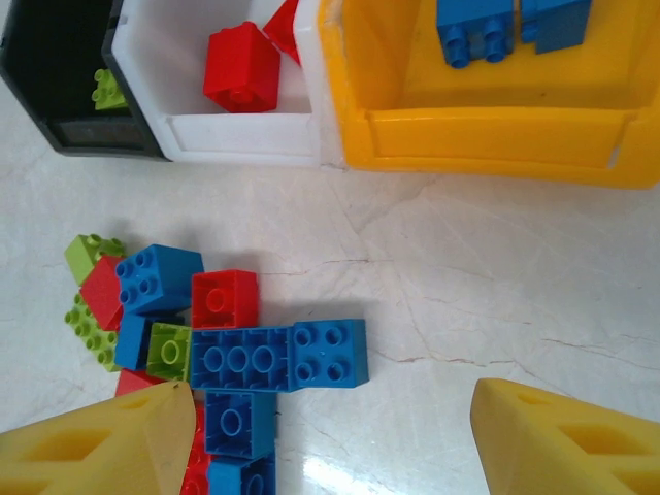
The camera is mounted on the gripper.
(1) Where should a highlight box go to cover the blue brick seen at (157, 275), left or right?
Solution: left
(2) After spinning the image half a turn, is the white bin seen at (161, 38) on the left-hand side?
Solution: no
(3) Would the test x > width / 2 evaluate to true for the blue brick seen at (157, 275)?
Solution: no
